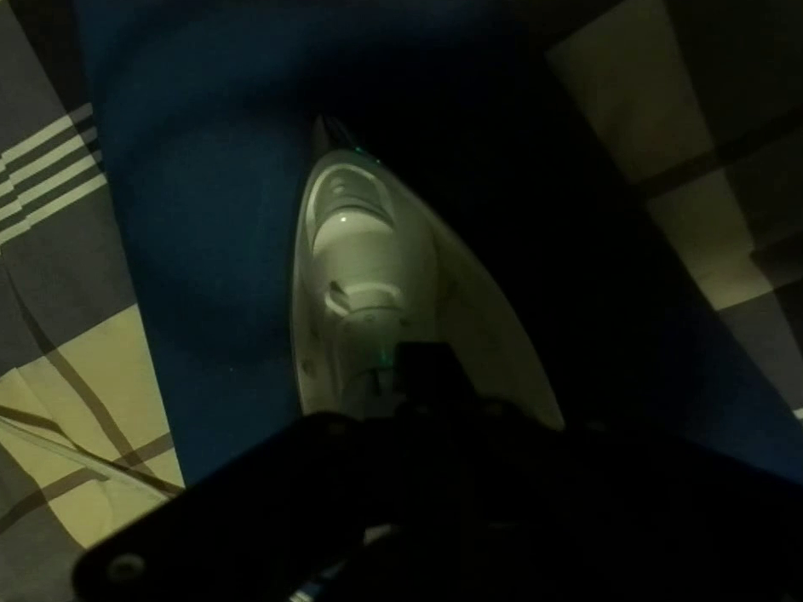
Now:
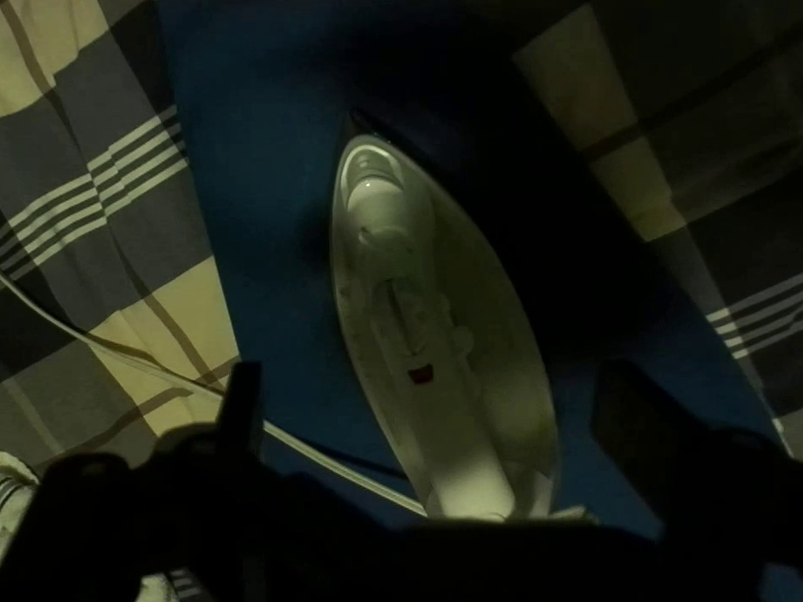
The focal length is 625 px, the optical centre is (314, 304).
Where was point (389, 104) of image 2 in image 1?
[378, 111]
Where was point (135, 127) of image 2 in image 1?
[38, 129]
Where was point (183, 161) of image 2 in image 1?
[101, 177]
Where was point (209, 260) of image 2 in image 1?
[131, 309]
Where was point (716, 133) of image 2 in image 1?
out of view
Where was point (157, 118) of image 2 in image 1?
[68, 119]
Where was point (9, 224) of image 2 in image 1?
out of view
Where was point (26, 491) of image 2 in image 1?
out of view
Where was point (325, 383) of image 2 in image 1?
hidden
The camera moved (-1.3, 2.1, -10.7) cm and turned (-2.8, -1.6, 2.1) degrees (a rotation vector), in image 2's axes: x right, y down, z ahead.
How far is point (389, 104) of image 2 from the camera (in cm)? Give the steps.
Same point in image 1: (378, 111)
Lens distortion: small
Without the rotation = (378, 111) rotated by (2.8, 1.6, -2.1) degrees = (389, 74)
Shift in y = 74 − 104 = -30 px
Pixels from centre = 74 − 304 = -230 px
Depth = (focal length × move down − pixels from centre × move ahead) ÷ shift = (625 × 2.1 − (-230) × (-10.7)) ÷ (-30) = (1312.5 − 2461) ÷ (-30) = -1148.5 ÷ (-30) = 38.3 cm
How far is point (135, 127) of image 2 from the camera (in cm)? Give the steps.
Same point in image 1: (38, 129)
Lens distortion: small
Without the rotation = (38, 129) rotated by (2.8, 1.6, -2.1) degrees = (48, 108)
Shift in x = 48 − 135 = -87 px
Pixels from centre = 48 − 314 = -266 px
Depth = (focal length × move right − pixels from centre × move ahead) ÷ shift = (625 × (-1.3) − (-266) × (-10.7)) ÷ (-87) = (-812.5 − 2846.2) ÷ (-87) = -3658.7 ÷ (-87) = 42.1 cm
